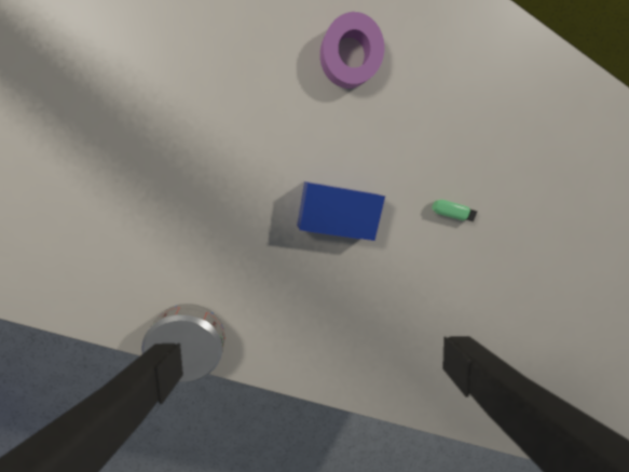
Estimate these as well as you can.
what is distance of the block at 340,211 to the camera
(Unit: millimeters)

310

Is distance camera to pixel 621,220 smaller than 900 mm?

Yes.

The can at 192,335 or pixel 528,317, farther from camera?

pixel 528,317

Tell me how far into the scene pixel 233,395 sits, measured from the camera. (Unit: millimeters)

1411

